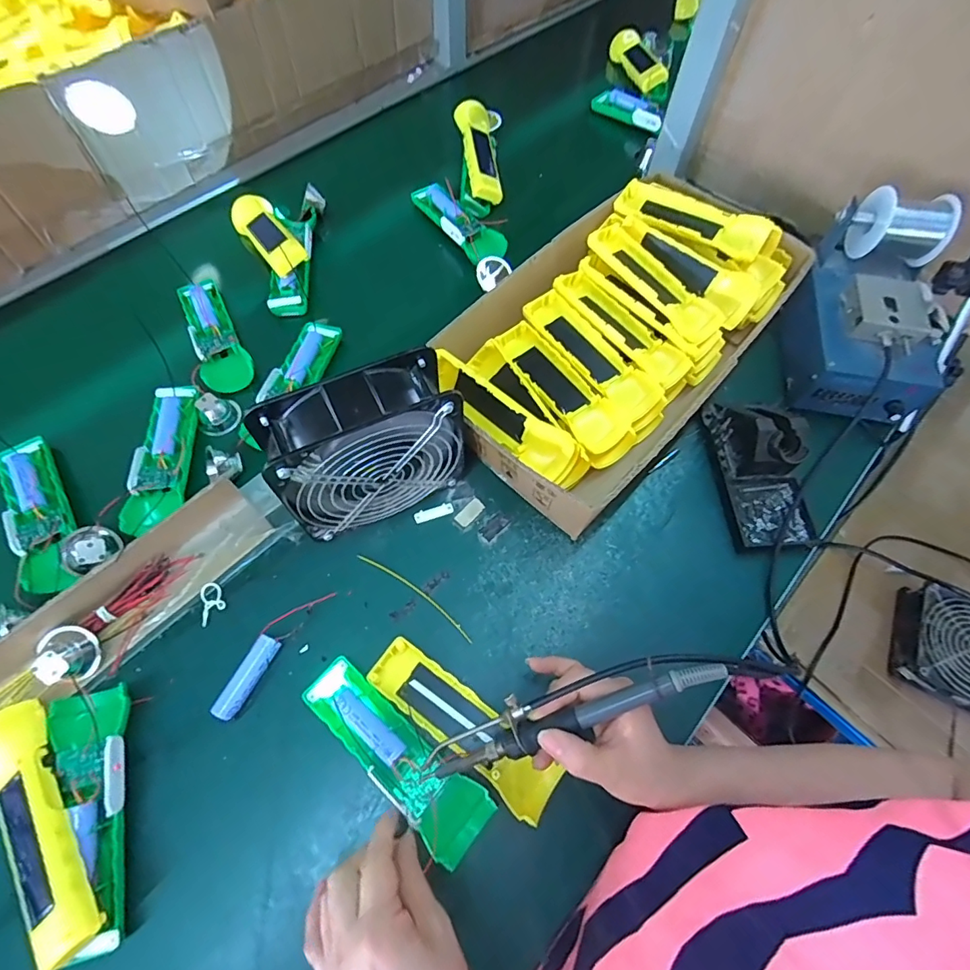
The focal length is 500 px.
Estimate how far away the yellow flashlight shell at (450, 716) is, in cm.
38.4
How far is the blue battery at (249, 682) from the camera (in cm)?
39.9
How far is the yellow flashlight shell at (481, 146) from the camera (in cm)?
68.6
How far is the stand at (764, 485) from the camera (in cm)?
47.0
